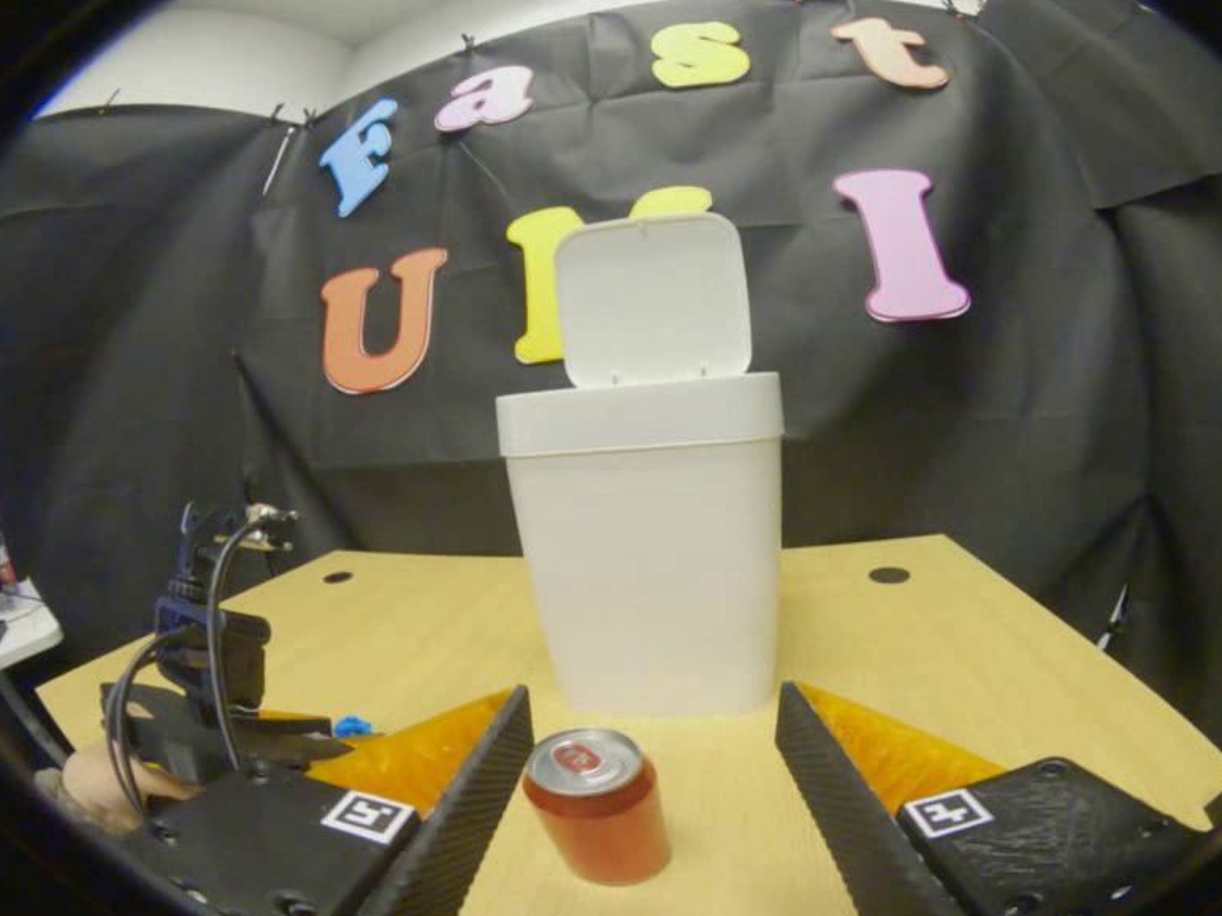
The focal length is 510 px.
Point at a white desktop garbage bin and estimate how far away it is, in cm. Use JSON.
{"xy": [645, 452], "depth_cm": 32.5}
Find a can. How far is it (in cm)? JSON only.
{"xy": [590, 772], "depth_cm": 18.2}
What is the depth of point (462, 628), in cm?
56.3
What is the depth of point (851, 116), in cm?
61.0
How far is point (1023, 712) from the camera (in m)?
0.28
